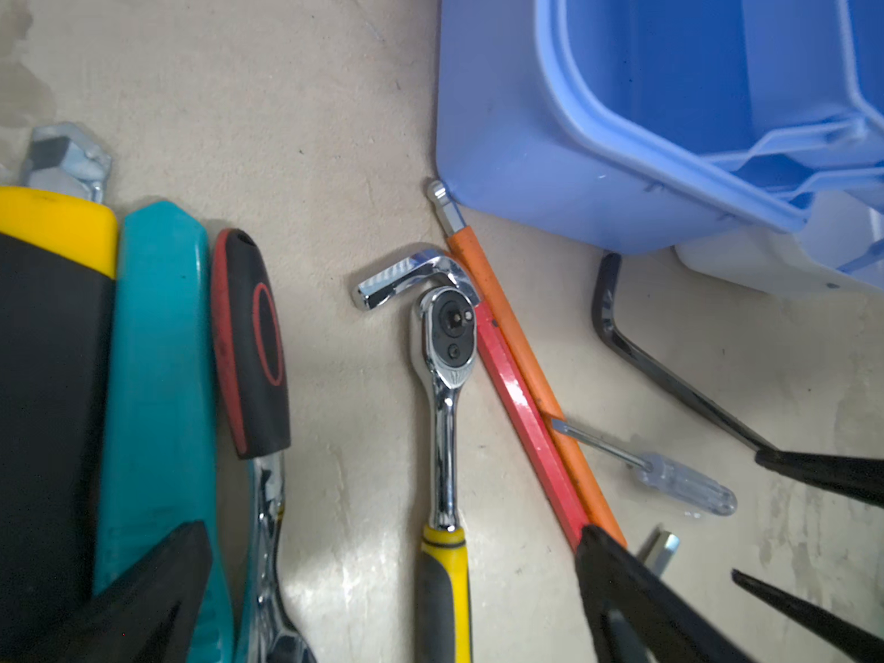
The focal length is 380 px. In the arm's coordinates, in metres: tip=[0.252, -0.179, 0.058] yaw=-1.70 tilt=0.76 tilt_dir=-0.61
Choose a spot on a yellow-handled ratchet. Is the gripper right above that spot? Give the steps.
Yellow-handled ratchet: at (444, 413)
Going straight down, the gripper lands at: (334, 506)
Error right in the picture ≈ 0.037 m
Error up in the picture ≈ 0.030 m
Picture right, in the arm's axes = (cos(yaw), sin(yaw)) = (cos(-1.70), sin(-1.70)) = (-0.129, -0.992)
Picture up, in the arm's axes = (-sin(yaw), cos(yaw)) = (0.992, -0.129)
Move = error right · picture right + error up · picture up = 0.037 · (-0.129, -0.992) + 0.030 · (0.992, -0.129) = (0.025, -0.041) m
New position = tip + move = (0.252, -0.179) + (0.025, -0.041) = (0.277, -0.220) m
Distance to move = √(0.025² + (-0.041)²) = 0.048 m
Lined up (within 0.02 m)? 0.048 ≥ 0.02, so no
